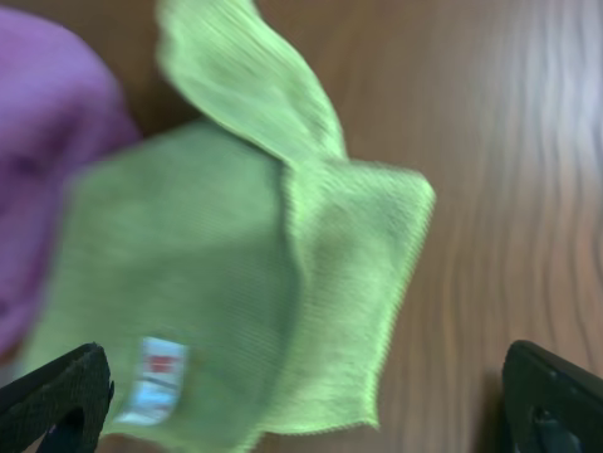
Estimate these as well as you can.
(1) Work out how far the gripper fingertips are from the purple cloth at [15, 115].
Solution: 7.4 inches.
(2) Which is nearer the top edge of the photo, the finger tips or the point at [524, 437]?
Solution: The finger tips.
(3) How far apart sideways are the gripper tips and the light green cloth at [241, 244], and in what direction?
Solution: Left: 1.1 inches.
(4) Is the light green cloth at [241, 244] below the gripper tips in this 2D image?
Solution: No.
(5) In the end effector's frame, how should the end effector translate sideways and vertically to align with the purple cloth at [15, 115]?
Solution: Left: 5.4 inches, then up: 1.5 inches.
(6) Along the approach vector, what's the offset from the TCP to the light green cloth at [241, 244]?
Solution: 3.6 inches.
